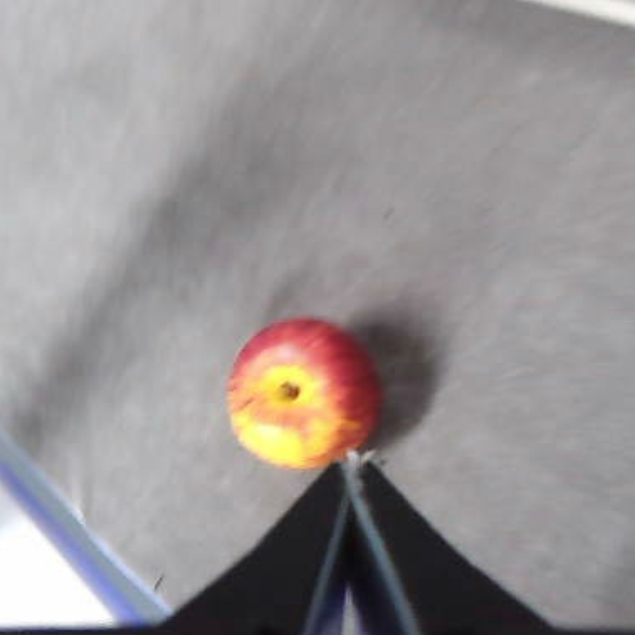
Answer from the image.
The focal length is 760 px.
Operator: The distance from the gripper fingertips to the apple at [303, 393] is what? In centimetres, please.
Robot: 22.6
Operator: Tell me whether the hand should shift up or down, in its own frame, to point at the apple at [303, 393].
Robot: down
